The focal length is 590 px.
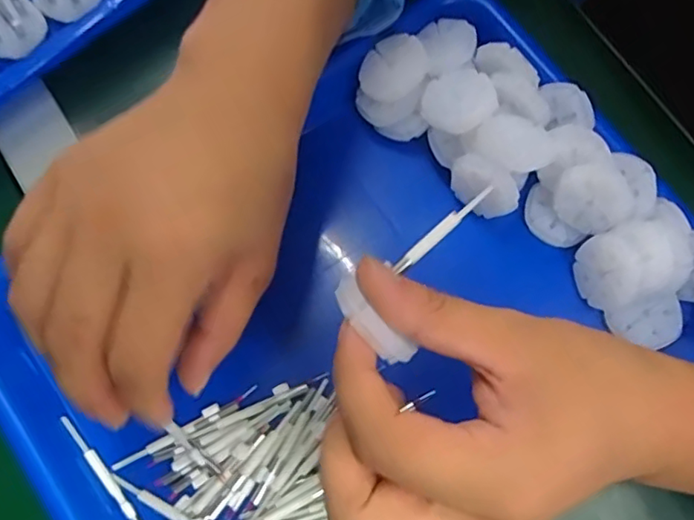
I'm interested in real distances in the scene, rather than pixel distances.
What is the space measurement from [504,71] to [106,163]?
19.7 cm

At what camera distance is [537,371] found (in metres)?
0.197

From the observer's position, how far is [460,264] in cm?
32.6

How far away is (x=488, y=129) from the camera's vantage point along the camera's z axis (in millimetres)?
297

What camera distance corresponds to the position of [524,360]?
0.198 metres

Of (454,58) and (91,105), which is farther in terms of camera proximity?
(91,105)

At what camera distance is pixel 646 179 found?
0.286 m

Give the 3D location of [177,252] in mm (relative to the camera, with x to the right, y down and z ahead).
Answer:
(-61, -2, 217)

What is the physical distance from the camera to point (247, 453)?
11.00 inches

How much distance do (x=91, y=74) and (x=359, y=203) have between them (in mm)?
183

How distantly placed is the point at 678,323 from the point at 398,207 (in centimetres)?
16.0

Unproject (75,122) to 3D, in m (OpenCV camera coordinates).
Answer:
(-0.164, -0.083, 0.374)

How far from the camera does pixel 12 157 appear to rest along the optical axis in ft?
1.185

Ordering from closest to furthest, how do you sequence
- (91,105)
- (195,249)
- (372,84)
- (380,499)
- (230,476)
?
(380,499) < (195,249) < (230,476) < (372,84) < (91,105)

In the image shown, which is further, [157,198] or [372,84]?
[372,84]

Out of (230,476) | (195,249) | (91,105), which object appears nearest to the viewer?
(195,249)

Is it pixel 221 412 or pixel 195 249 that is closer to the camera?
pixel 195 249

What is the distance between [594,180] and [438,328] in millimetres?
143

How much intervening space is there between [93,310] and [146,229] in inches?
1.42

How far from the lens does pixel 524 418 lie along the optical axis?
0.185 metres

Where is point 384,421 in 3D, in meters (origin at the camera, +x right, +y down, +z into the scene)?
(0.012, 0.051, 0.182)

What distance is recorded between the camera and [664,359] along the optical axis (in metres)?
0.221

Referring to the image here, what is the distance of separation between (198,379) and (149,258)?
0.074m
